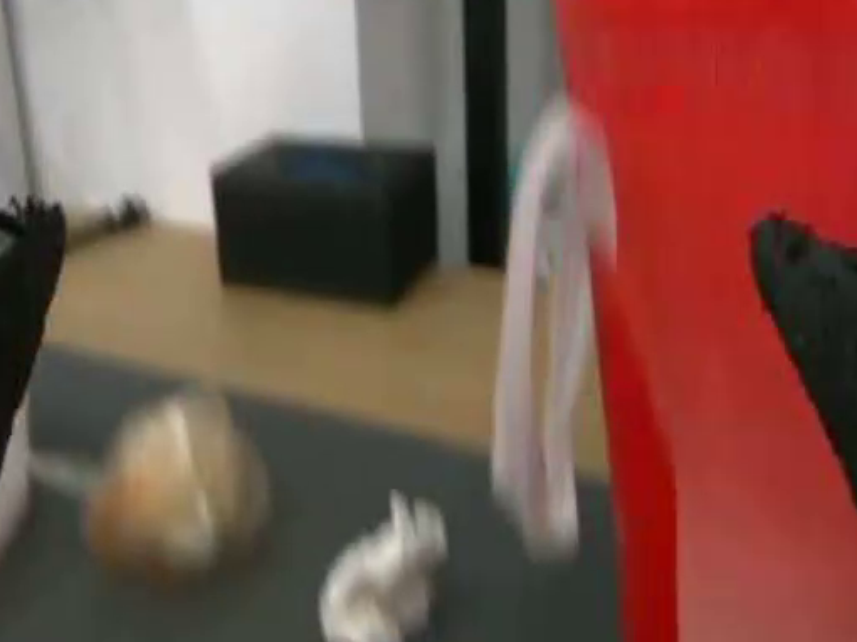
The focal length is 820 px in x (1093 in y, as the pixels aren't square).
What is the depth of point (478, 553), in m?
0.489
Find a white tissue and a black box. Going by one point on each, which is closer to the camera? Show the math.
White tissue: at (375, 589), depth: about 43.6 cm
Black box: at (331, 219), depth: about 78.2 cm
Comparison: 43.6 < 78.2
Closer: white tissue
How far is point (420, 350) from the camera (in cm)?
71.2
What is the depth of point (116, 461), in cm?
51.0
